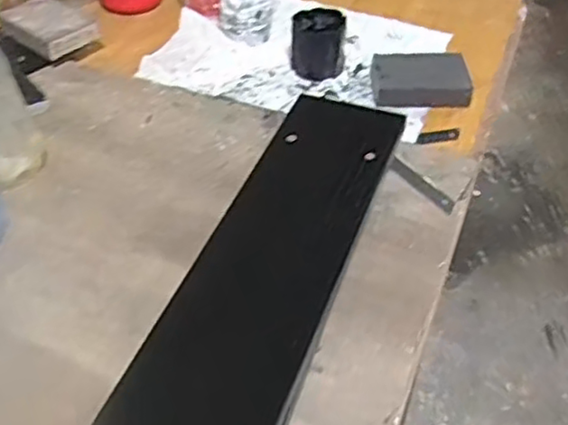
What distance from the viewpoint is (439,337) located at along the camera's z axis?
4.872 ft

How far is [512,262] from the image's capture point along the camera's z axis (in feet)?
5.56

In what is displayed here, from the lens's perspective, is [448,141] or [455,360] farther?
[455,360]

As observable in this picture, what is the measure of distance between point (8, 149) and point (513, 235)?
1.42m

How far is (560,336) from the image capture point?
150.1cm

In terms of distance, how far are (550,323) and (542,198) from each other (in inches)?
17.84

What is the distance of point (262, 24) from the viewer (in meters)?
0.78

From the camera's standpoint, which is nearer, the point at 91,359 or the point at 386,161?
the point at 91,359

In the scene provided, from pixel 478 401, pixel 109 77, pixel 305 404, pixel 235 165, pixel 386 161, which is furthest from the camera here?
pixel 478 401

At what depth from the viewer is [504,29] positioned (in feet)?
2.74

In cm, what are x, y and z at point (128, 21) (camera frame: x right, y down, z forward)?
(-19.8, -24.4, 85.1)

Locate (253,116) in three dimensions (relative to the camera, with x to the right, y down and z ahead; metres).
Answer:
(-0.031, -0.098, 0.682)

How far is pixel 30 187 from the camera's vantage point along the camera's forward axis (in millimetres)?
608

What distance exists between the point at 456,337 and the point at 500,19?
0.82 metres

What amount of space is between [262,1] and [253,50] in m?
0.06

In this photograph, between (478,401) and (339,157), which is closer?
(339,157)

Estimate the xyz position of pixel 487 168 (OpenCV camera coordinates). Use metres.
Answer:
(0.565, -0.123, 1.877)

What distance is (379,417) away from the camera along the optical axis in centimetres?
44.6

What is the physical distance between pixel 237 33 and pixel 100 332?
1.401 feet

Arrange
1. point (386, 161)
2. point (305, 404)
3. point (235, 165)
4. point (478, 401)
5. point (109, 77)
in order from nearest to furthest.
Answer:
point (305, 404) → point (386, 161) → point (235, 165) → point (109, 77) → point (478, 401)

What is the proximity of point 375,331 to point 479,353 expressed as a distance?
41.72 inches

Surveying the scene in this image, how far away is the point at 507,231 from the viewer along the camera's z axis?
1743 mm

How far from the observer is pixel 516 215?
1.77 m
